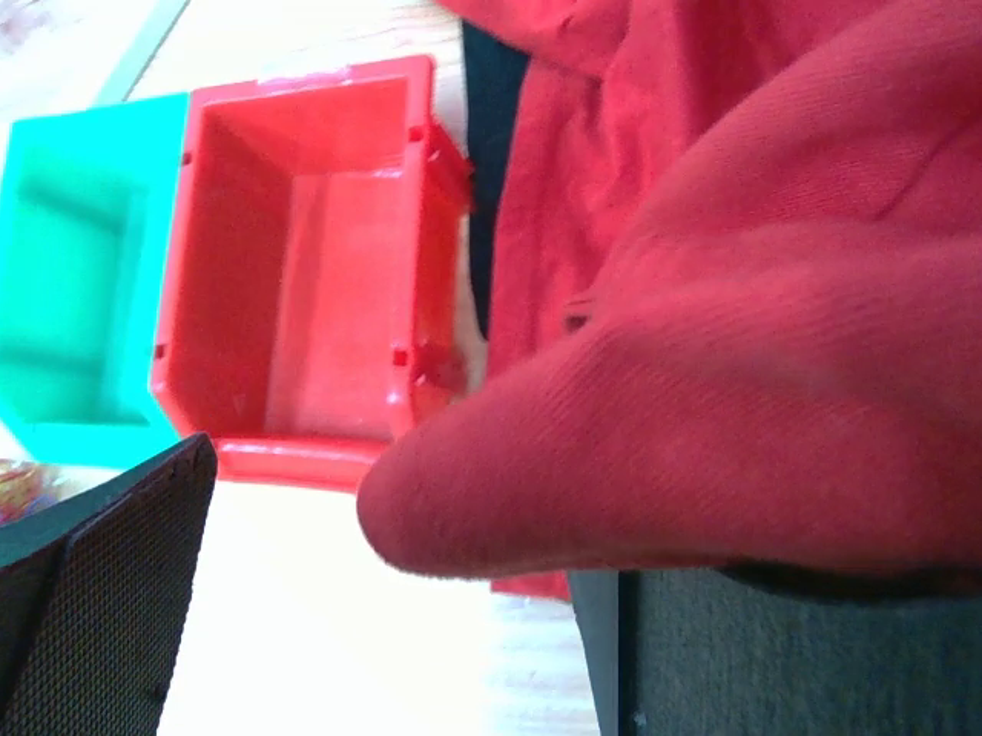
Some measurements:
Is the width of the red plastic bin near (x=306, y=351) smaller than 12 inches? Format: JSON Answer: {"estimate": true}
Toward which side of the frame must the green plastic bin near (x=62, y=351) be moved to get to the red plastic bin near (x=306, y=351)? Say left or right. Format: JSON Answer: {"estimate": "right"}
